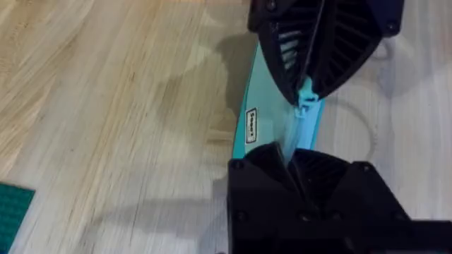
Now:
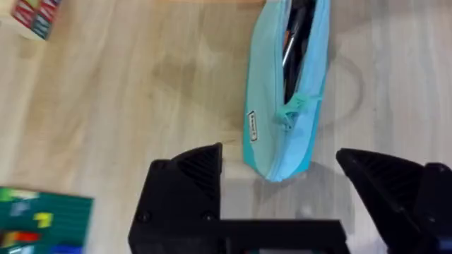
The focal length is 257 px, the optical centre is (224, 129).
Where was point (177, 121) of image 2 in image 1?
[159, 110]
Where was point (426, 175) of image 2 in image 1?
on the gripper
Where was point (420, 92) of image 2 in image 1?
[421, 117]
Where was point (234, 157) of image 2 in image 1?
[221, 159]
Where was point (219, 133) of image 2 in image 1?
[207, 130]
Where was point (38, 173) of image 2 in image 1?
out of view
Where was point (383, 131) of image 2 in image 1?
[384, 152]
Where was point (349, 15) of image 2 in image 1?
hidden
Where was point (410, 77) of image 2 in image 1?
[411, 101]
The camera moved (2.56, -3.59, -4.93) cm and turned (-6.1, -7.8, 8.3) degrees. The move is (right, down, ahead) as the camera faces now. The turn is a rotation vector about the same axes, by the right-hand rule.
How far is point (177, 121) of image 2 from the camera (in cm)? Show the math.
Same point in image 1: (159, 110)
Lens distortion: small
Without the rotation = (159, 110) rotated by (6.1, 7.8, -8.3) degrees = (191, 90)
Disparity in y = 90 - 121 = -31 px
Pixels from centre = 90 - 129 = -39 px
Depth = (focal length · move down - pixels from centre · move ahead) / disparity = (257 · (-3.59) - (-39) · (-4.93)) / (-31) = (-922.63 - 192.27) / (-31) = -1114.9 / (-31) = 36.0 cm
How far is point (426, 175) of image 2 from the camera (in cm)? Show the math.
Same point in image 1: it moves with the camera, so can't triangulate
Estimated depth ≈ 14.7 cm
